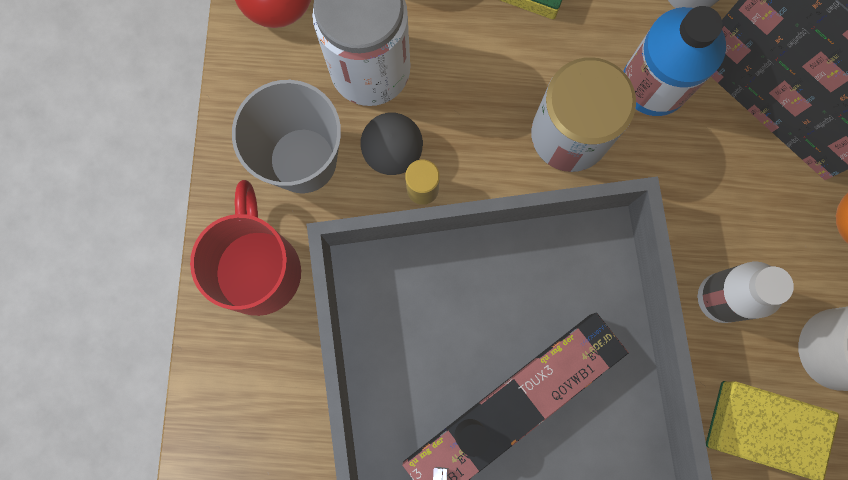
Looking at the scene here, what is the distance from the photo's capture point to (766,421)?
746 mm

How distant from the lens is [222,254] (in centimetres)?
79.9

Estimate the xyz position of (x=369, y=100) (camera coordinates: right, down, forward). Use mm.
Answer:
(-50, -129, 800)

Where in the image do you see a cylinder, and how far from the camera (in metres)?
(422, 181), 0.754 metres

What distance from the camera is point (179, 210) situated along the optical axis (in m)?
1.606

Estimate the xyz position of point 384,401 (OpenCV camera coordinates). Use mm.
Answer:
(-36, 145, 780)

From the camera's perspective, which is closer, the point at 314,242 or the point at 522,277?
the point at 314,242

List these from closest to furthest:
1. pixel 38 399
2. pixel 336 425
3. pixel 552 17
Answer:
pixel 336 425 → pixel 552 17 → pixel 38 399

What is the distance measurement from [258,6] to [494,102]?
0.234 metres

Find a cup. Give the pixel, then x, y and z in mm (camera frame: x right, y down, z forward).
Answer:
(288, 135), at (-127, -98, 815)

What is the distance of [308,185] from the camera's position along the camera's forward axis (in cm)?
74.6

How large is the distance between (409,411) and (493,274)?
14.5 cm

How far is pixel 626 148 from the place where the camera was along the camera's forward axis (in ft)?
2.677

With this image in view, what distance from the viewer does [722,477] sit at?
30.41 inches

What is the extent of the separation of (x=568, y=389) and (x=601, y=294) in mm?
99

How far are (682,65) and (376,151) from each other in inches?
10.52

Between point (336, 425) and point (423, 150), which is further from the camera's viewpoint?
point (423, 150)

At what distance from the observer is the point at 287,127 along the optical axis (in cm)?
80.4

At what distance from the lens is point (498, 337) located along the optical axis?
78.8 centimetres
